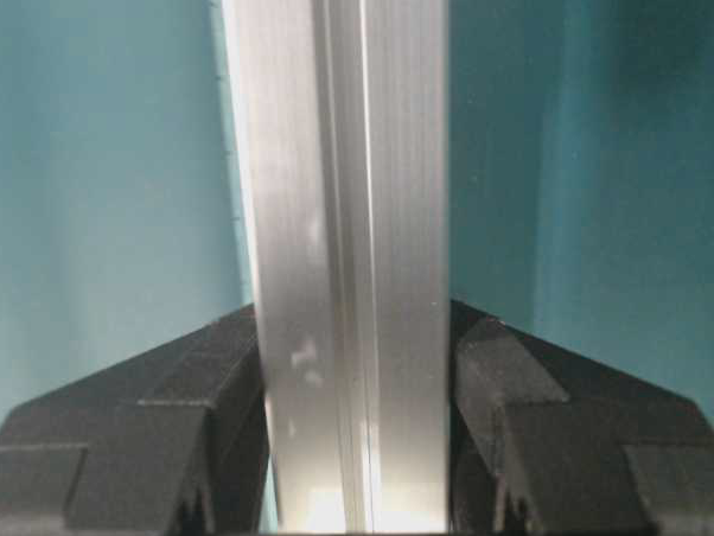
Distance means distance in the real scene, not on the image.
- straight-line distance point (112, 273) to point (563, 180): 0.134 meters.
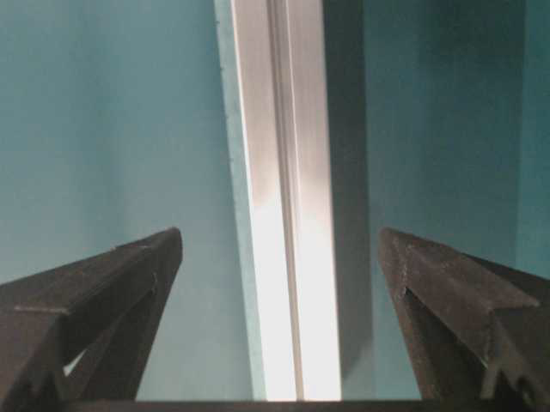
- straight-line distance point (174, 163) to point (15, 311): 0.169 meters.
